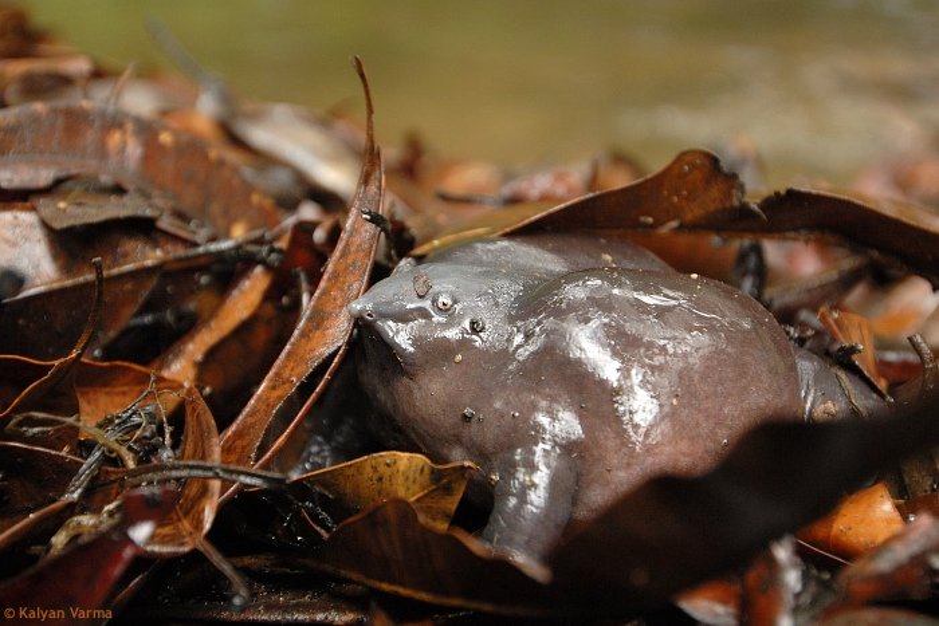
distance camera the decaying leaf fragment located at (318, 313)
Give it in centimetres. Tell me briefly.
Answer: Somewhere near 19.2 centimetres.
